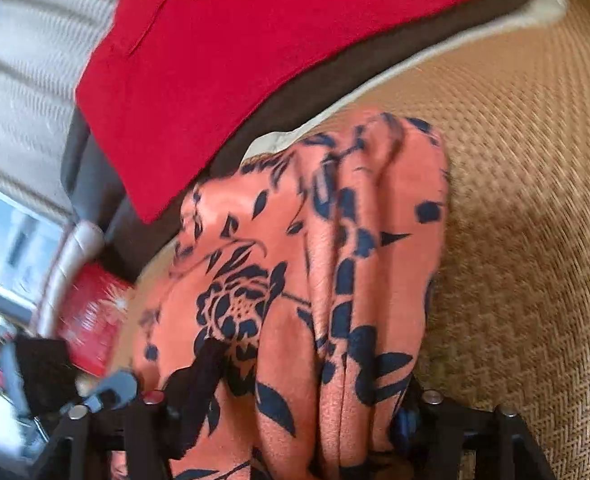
[request] Judging from the image, how far is the garment at (320, 276) from the small red patterned cushion at (95, 321)?
A: 162 cm B: 74 cm C: 34 cm
[reply] B
[request] Camera-to-point (107, 212) range?
A: 42 cm B: 28 cm C: 63 cm D: 18 cm
[reply] C
[request] What's the z-distance of the small red patterned cushion at (95, 321) from the camera?
A: 24 cm B: 36 cm C: 15 cm D: 56 cm
[reply] D
[request] Depth to the garment at (320, 276), please.
A: 5 cm B: 8 cm
[reply] B
[request] Who's closer to the camera, point (377, 425) or point (86, 198)?
A: point (86, 198) B: point (377, 425)
[reply] B
[request] Point (327, 76) farther than point (332, 391) by?
A: 21 cm B: 11 cm C: 40 cm
[reply] A
[request] Please tell me the depth of point (233, 93) as seen from the camera.
A: 7 cm B: 15 cm C: 69 cm D: 32 cm
[reply] D
[request] Find the distance between point (107, 212) and point (233, 93).
A: 55 cm B: 107 cm C: 29 cm
[reply] A
